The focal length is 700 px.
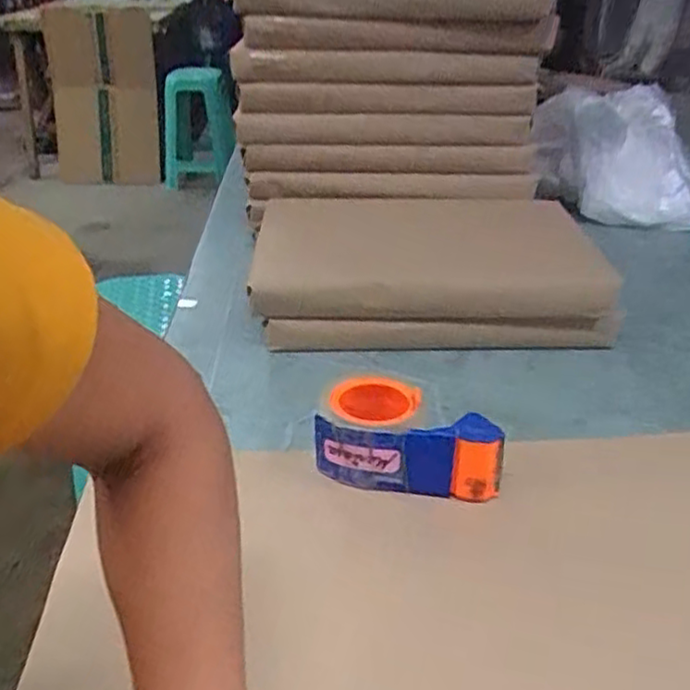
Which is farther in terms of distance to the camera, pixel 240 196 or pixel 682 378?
pixel 240 196

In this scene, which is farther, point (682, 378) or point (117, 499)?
point (682, 378)

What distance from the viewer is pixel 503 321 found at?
0.793m

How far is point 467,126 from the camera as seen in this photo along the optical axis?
1130 millimetres

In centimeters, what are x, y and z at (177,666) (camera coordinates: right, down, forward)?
(-7.5, 14.3, 31.3)

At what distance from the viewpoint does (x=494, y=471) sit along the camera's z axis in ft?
1.820

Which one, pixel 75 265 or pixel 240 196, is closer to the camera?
pixel 75 265

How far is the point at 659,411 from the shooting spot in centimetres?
70.9

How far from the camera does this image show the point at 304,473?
1.977ft

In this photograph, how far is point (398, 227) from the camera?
109.3 cm

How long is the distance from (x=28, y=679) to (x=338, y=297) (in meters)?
0.464

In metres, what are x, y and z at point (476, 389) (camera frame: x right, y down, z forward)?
(0.134, 0.046, 0.717)

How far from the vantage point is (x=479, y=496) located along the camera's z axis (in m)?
0.568

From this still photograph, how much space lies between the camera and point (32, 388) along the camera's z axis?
0.256m

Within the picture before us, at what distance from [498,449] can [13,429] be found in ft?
1.238

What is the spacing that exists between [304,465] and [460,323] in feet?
0.903

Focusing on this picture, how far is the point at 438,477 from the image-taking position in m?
0.567

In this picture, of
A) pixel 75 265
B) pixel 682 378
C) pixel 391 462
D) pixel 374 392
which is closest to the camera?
pixel 75 265

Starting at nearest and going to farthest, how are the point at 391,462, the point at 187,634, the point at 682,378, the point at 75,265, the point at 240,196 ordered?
the point at 75,265
the point at 187,634
the point at 391,462
the point at 682,378
the point at 240,196

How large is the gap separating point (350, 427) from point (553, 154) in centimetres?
127.8

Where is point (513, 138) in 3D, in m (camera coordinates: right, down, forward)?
(0.278, -0.340, 1.156)

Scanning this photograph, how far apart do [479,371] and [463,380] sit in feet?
0.103

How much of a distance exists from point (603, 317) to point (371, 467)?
14.46 inches
